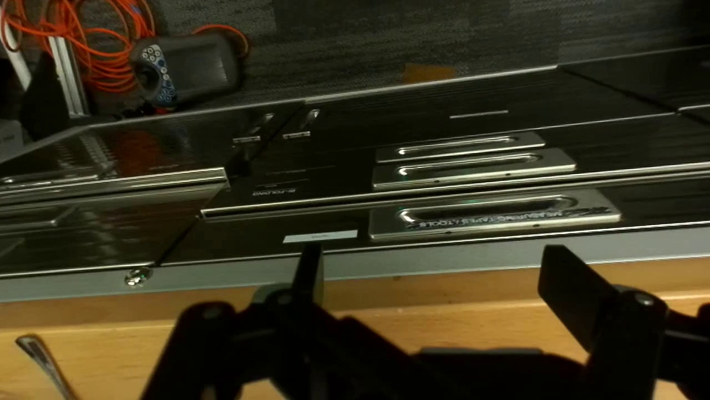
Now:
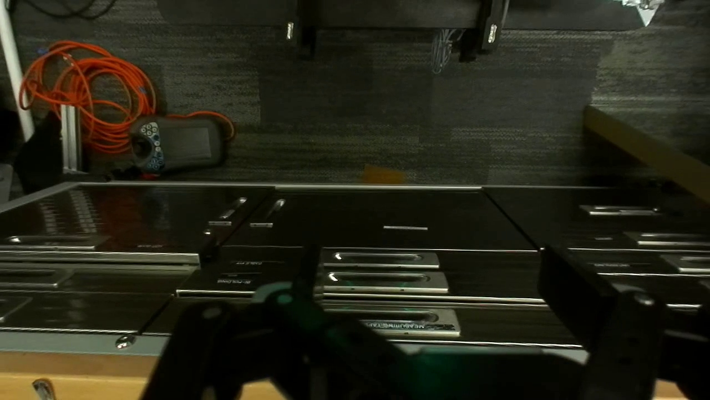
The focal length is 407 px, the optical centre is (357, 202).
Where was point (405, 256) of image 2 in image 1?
[492, 140]
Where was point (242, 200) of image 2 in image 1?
[268, 116]
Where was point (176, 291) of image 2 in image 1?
[201, 211]
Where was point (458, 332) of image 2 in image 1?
[617, 215]
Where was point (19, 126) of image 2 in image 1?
[15, 74]
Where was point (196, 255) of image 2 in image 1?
[222, 170]
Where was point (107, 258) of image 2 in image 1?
[115, 186]
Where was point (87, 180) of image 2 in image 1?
[96, 122]
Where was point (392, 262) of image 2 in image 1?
[478, 148]
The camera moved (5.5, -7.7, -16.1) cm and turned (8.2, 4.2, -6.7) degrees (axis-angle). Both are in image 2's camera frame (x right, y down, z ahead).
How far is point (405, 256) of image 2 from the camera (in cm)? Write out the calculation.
Match in image 1: (492, 140)
Lens distortion: small
With the camera's turn undone = (492, 140) rotated by (-8.2, -4.2, 6.7) degrees = (461, 213)
Parallax in x = 461 - 405 = 56 px
Pixels from centre = 461 - 357 = 104 px
Depth = (focal length × move right - pixels from centre × move ahead) / parallax = (407 × 5.5 - 104 × (-16.1)) / 56 = (2238.5 - (-1674.4)) / 56 = 3912.9 / 56 = 69.9 cm
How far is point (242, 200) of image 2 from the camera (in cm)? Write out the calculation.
Match in image 1: (268, 116)
Lens distortion: small
With the camera's turn undone = (268, 116) rotated by (-8.2, -4.2, 6.7) degrees = (246, 163)
Parallax in y = 163 - 200 = -37 px
Pixels from centre = 163 - 202 = -39 px
Depth = (focal length × move down - pixels from centre × move ahead) / parallax = (407 × (-7.7) - (-39) × (-16.1)) / (-37) = (-3133.9 - 627.9) / (-37) = -3761.8 / (-37) = 101.7 cm
